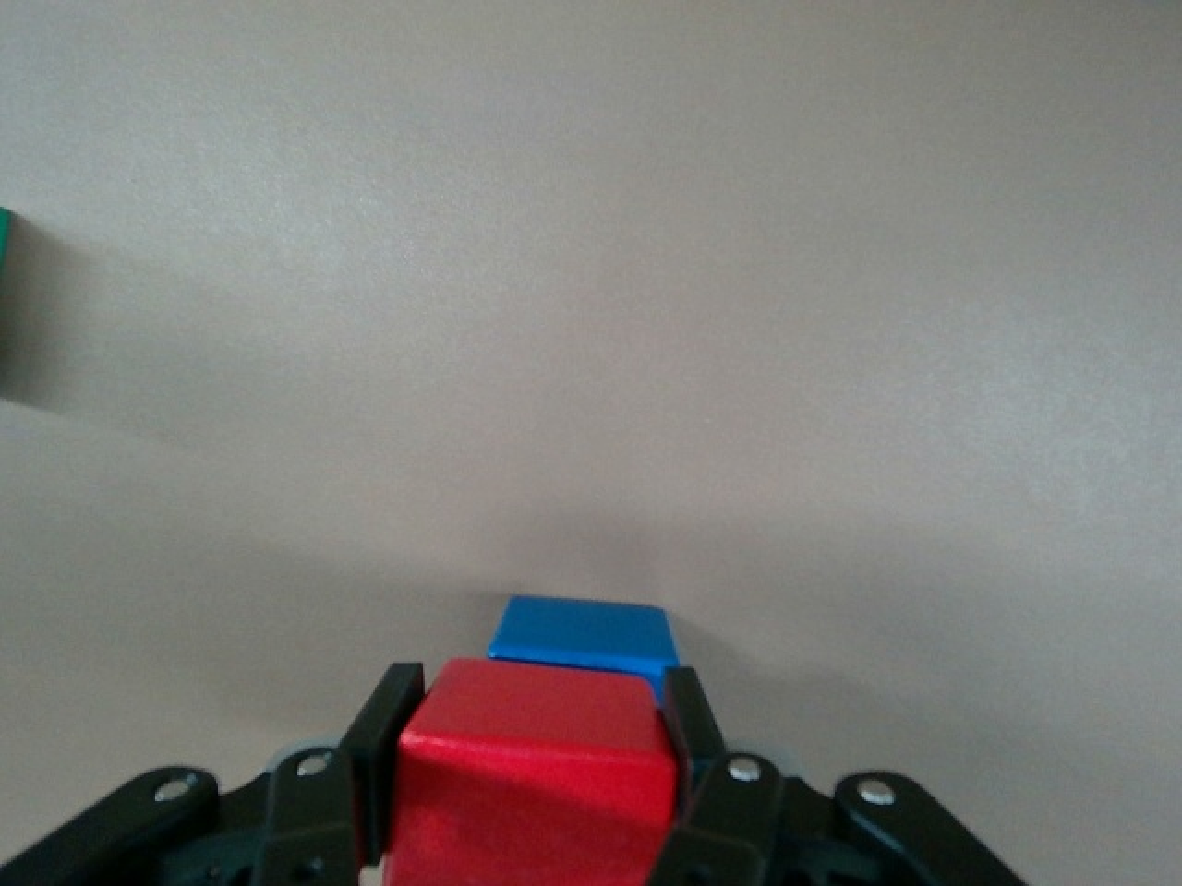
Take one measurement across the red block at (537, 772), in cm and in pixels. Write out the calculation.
Real size ≈ 5.0 cm
Opposite edges: (396, 772), (676, 772)
Size in pixels = 676 − 396 = 280 px
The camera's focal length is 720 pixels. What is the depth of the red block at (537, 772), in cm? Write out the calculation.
Distance = focal length × real size ÷ size in pixels = 720 × 5.0 ÷ 280 = 12.9 cm
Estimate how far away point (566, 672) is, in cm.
16.2
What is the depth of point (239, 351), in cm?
22.0
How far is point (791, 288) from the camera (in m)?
0.219
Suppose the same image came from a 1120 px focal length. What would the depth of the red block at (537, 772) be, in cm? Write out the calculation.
Distance = focal length × real size ÷ size in pixels = 1120 × 5.0 ÷ 280 = 20.0 cm
